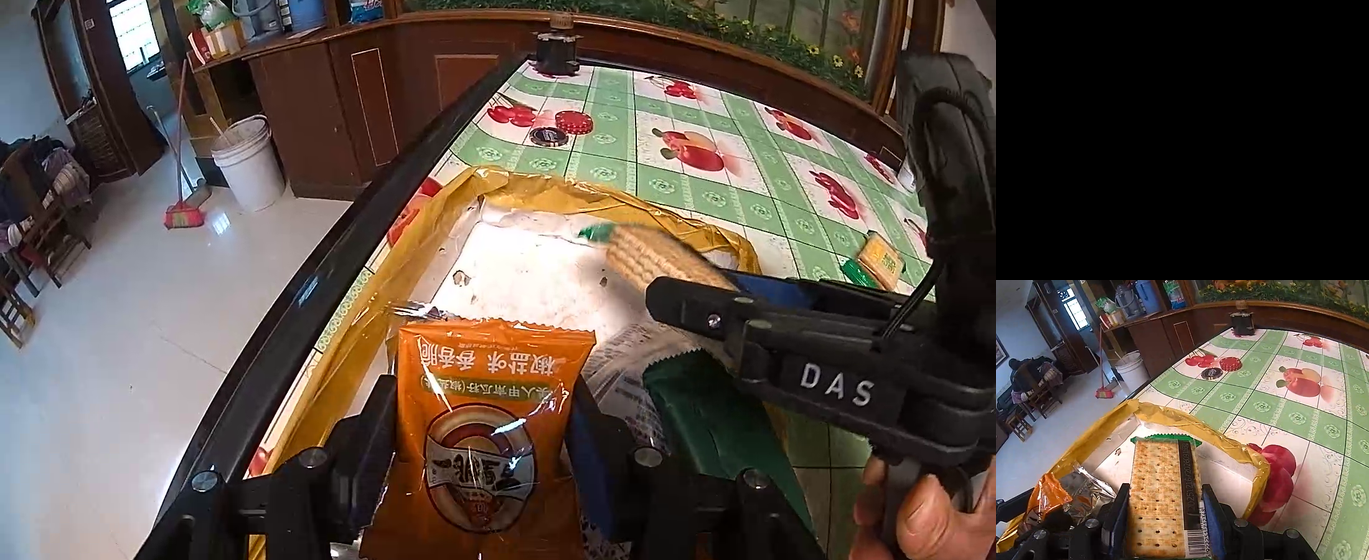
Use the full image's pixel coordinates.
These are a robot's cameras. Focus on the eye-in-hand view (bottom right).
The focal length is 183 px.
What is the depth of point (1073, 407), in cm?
239.6
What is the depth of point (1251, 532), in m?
0.068
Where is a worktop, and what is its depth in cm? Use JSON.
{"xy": [1308, 415], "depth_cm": 16.9}
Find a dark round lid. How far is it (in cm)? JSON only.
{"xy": [1212, 374], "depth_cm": 28.5}
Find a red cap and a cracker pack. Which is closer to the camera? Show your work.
Red cap: at (1231, 364), depth ≈ 27.8 cm
Cracker pack: at (1163, 497), depth ≈ 10.5 cm
Compare the depths: 10.5 < 27.8
Closer to the camera: cracker pack
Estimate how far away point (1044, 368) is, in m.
2.476
